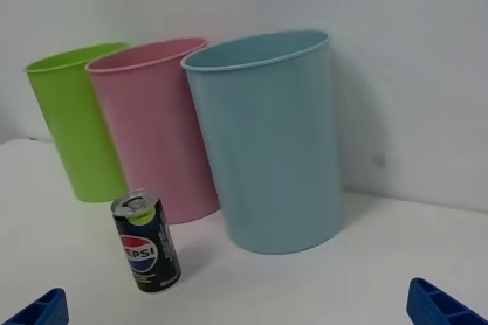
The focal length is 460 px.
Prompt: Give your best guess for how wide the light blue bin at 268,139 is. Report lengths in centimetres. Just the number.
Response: 14.4

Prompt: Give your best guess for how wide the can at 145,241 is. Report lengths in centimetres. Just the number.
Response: 5.1

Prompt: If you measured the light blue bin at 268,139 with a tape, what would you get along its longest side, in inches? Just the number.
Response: 10.4

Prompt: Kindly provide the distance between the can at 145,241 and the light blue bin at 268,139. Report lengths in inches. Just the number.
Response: 6.4

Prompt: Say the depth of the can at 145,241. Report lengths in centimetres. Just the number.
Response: 47.5

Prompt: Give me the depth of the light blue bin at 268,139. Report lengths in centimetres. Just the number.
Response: 46.5

